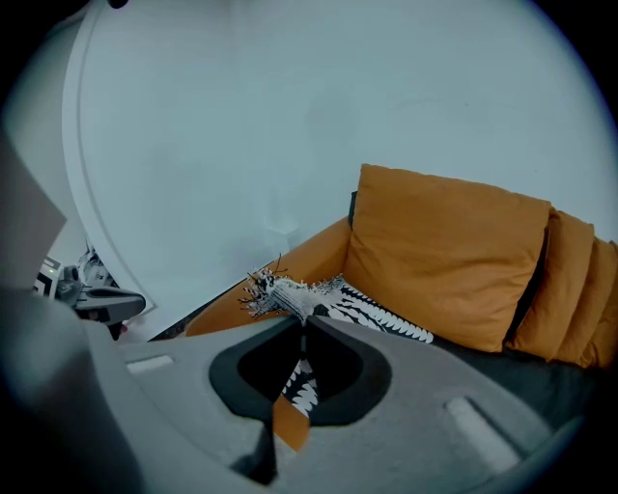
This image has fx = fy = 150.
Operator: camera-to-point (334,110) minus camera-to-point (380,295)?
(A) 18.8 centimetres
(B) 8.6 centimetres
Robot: B
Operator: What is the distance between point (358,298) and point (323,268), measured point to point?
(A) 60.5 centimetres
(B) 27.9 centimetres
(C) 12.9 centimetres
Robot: C
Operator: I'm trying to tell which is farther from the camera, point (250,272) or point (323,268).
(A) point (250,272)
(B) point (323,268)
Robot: A
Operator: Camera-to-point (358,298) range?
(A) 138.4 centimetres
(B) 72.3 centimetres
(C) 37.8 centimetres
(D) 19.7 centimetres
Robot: C
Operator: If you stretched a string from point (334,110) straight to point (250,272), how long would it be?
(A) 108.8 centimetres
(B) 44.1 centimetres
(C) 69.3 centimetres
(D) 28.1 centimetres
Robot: A
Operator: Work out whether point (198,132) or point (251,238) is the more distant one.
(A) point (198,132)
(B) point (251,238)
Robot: B
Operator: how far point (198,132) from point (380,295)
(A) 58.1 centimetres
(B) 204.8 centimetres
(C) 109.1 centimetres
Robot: C
